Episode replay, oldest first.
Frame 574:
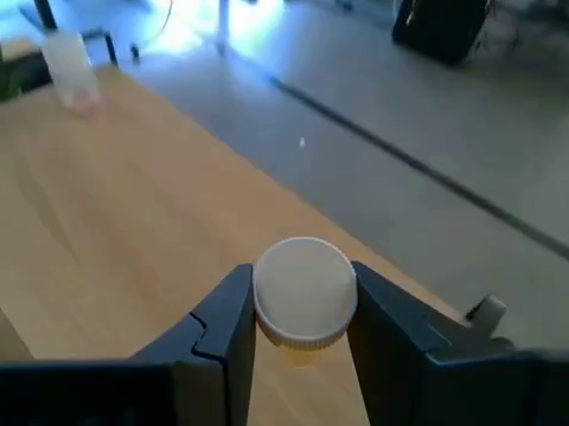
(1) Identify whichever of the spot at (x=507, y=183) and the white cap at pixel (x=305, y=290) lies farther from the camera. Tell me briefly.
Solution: Farther: the spot at (x=507, y=183)
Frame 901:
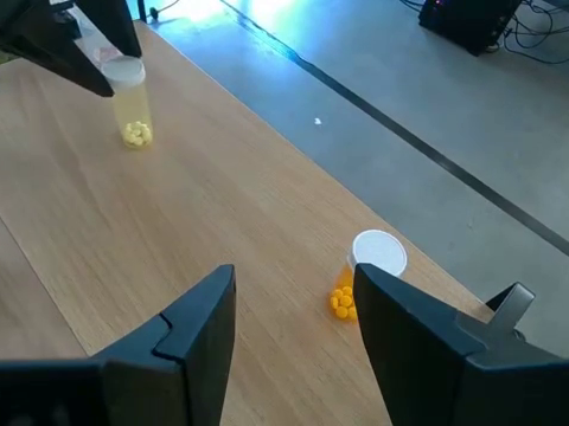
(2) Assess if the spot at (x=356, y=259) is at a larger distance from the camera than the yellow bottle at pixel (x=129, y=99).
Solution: no
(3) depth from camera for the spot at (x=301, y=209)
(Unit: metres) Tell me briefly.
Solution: Approximately 0.268m.
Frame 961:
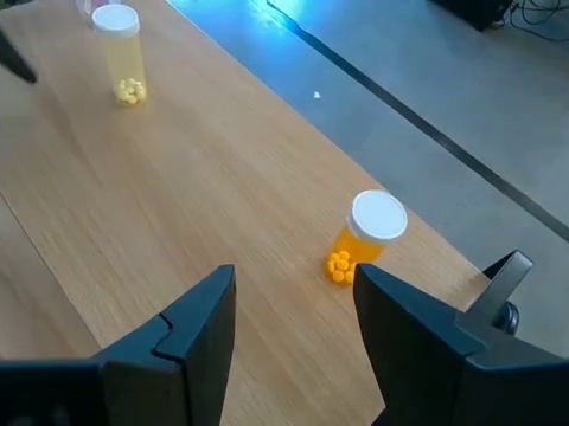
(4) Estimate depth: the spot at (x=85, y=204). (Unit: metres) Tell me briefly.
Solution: Depth: 0.222m.
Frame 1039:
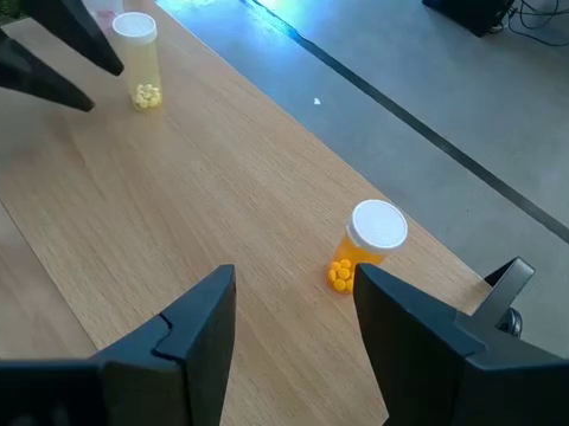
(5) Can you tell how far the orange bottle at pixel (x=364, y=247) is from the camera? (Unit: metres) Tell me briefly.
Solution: Maybe 0.176m.
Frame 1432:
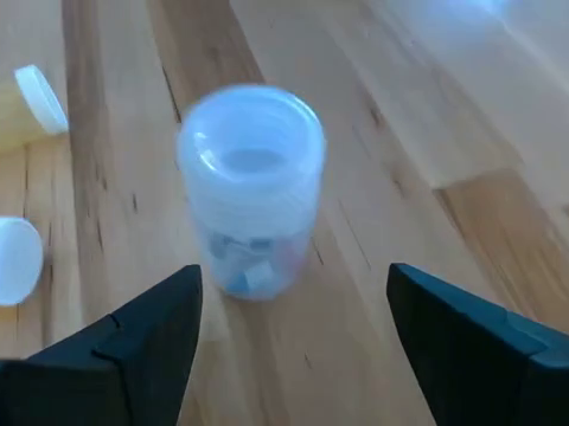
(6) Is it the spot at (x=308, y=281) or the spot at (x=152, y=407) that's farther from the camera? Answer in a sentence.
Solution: The spot at (x=308, y=281) is further away.
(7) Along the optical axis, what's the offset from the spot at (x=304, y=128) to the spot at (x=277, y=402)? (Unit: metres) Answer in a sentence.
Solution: The spot at (x=277, y=402) sits 0.029m further back.
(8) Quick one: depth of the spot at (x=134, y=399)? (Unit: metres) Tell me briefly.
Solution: Somewhere near 0.061m.
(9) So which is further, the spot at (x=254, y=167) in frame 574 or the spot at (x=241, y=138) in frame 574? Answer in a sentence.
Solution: I think the spot at (x=241, y=138) in frame 574.
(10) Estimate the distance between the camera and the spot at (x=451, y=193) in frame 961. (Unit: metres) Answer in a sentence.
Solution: The camera is 1.544m from the spot at (x=451, y=193) in frame 961.
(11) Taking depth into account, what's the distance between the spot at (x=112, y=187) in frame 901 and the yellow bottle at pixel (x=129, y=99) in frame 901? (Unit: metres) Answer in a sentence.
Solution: My estimate is 0.060m.
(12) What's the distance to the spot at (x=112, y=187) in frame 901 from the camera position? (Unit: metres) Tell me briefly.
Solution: Looks like 0.254m.
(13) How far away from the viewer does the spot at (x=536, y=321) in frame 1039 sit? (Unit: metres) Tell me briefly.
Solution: Somewhere near 1.315m.
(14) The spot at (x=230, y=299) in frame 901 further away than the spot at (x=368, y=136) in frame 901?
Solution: no
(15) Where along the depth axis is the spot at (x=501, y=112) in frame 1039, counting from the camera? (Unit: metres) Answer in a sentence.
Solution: Its depth is about 1.890m.
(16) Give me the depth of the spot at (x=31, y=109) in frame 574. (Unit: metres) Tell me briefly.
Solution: Depth: 0.324m.
